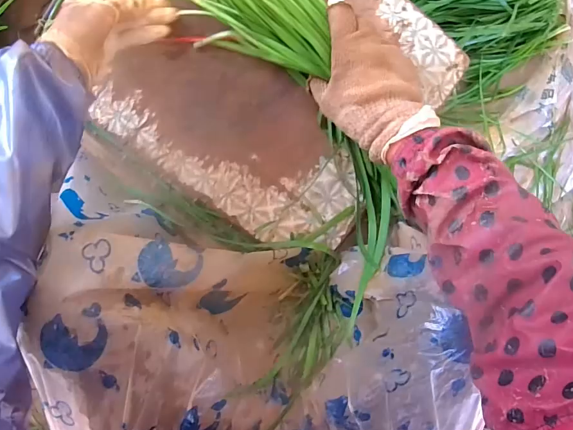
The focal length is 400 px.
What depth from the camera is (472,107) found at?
0.664m

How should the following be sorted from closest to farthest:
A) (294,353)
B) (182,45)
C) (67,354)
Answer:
(67,354)
(182,45)
(294,353)

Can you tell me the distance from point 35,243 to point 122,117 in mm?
194

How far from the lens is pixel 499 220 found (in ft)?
0.780

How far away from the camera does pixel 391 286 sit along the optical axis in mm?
344

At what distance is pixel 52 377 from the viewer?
0.787 ft

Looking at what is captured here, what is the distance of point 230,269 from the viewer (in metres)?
0.341

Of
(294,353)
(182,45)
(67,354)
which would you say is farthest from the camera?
(294,353)

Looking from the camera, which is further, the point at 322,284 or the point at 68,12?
the point at 322,284

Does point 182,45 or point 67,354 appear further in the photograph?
point 182,45

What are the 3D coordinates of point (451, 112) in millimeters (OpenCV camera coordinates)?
(300, -180, 650)

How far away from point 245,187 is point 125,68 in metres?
0.189

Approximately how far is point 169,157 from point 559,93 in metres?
0.712

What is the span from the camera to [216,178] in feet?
1.369

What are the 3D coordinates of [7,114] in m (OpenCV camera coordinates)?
(-0.188, -0.069, 0.213)

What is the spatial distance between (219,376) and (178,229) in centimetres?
20.2

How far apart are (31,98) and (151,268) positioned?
15.5 centimetres

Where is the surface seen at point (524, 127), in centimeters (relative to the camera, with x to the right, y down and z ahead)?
(46.3, -16.4, 64.7)

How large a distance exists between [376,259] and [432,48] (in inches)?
9.47

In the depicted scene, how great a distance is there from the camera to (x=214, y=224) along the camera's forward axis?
18.73 inches

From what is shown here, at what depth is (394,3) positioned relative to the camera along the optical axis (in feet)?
1.240

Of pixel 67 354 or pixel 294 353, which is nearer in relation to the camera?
pixel 67 354

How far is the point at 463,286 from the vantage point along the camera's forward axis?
258 millimetres
